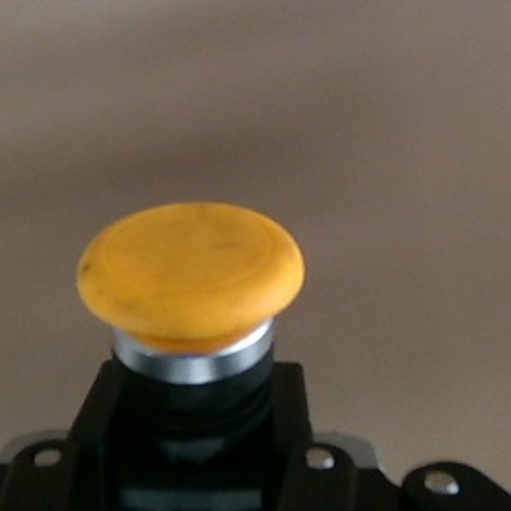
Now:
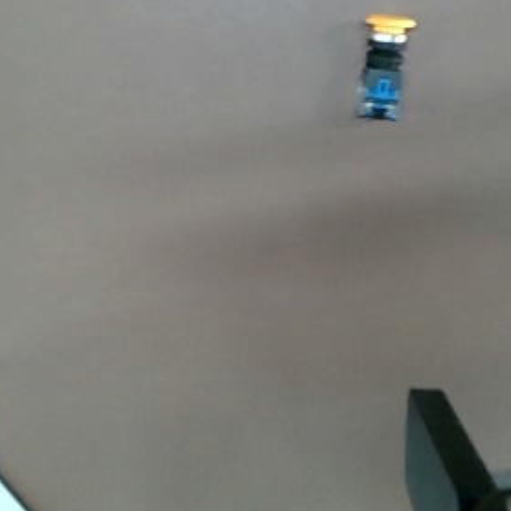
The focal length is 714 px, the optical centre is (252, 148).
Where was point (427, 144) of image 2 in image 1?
out of view
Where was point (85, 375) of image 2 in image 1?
hidden
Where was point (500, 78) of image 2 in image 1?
out of view
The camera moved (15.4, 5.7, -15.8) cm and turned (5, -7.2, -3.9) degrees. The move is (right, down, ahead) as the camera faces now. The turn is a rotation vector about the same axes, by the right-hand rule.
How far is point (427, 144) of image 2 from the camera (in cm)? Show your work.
Same point in image 1: out of view, so can't triangulate
Depth by eye ≈ 59.4 cm
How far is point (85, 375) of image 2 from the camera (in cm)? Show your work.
Same point in image 1: hidden, so can't triangulate
Depth by eye ≈ 65.9 cm
